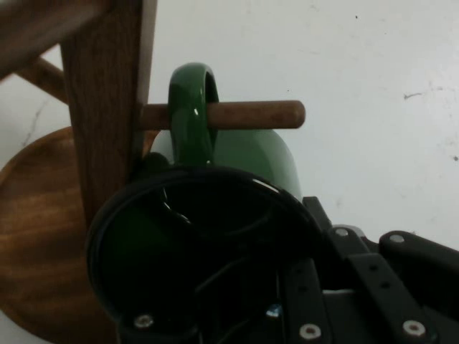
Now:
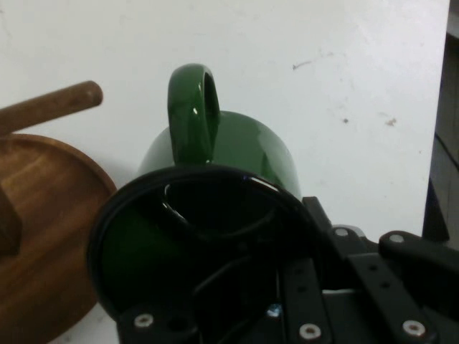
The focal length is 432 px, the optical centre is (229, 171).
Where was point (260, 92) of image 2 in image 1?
[371, 118]
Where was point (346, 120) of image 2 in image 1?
[455, 158]
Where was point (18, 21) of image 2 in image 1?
hidden
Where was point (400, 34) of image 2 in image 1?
out of view
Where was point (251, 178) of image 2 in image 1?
moved
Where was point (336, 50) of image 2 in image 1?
[445, 85]
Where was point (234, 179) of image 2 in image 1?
moved
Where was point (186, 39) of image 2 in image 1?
[301, 55]
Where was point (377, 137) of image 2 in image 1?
out of view
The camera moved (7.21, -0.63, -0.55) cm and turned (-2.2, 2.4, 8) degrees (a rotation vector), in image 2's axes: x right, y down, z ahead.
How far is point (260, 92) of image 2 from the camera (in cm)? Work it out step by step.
Same point in image 1: (371, 118)
Lens distortion: small
Corrected for the turn = (371, 118) rotated by (2.2, -2.4, -8) degrees = (342, 84)
Shift in x = 342 − 260 = 82 px
Pixels from centre = 342 − 229 = 113 px
Depth = (focal length × move right − pixels from centre × move ahead) / shift = (432 × 7.21 − 113 × (-0.55)) / 82 = (3114.72 − (-62.15)) / 82 = 3176.87 / 82 = 38.7 cm
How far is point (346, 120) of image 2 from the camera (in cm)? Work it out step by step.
Same point in image 1: (455, 158)
Lens distortion: small
Corrected for the turn = (455, 158) rotated by (2.2, -2.4, -8) degrees = (428, 112)
Shift in x = 428 − 346 = 82 px
Pixels from centre = 428 − 229 = 199 px
Depth = (focal length × move right − pixels from centre × move ahead) / shift = (432 × 7.21 − 199 × (-0.55)) / 82 = (3114.72 − (-109.45)) / 82 = 3224.17 / 82 = 39.3 cm
